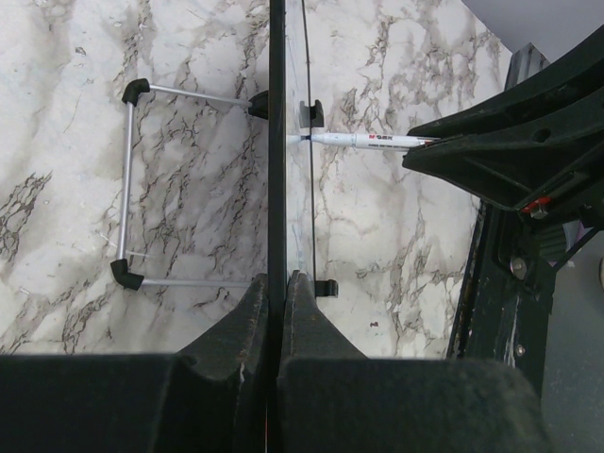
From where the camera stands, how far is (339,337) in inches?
3.46

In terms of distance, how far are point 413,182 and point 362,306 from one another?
0.520ft

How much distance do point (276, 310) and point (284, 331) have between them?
15mm

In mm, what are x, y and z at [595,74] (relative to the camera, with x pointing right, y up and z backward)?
(151, 78, -209)

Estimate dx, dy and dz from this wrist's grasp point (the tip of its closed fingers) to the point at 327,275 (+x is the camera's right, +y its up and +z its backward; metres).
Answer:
(0.030, -0.022, -0.212)

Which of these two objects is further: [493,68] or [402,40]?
[493,68]

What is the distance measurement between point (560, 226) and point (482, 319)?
0.176 metres

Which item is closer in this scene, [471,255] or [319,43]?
[319,43]

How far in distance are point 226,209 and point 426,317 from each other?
22.5 cm

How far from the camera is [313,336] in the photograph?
87 millimetres

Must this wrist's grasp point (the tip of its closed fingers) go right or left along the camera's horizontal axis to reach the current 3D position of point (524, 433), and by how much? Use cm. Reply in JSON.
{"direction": "right", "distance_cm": 2.4}

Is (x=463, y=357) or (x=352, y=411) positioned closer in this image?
(x=352, y=411)

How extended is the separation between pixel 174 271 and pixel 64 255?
0.233ft

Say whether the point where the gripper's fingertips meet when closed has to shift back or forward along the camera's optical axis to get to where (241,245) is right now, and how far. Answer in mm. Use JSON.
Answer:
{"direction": "forward", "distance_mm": 178}

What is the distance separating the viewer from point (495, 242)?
1.581 feet

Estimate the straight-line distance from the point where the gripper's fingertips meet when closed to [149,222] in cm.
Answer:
18.2

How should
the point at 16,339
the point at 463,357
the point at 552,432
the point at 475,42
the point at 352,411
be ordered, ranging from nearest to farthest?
the point at 352,411
the point at 16,339
the point at 463,357
the point at 552,432
the point at 475,42

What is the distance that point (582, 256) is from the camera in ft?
1.855

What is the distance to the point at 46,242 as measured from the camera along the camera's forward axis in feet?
0.856

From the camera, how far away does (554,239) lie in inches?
20.32

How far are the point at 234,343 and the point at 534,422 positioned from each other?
6.0cm

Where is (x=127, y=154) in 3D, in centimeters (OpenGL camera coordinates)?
(-12.8, 5.3, -30.0)

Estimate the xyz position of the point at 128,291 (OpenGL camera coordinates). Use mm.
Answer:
(-118, -44, -277)

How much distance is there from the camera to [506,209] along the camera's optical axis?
26.9 cm

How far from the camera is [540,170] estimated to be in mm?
239

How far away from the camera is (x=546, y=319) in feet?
1.618

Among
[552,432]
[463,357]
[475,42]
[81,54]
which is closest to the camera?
[81,54]
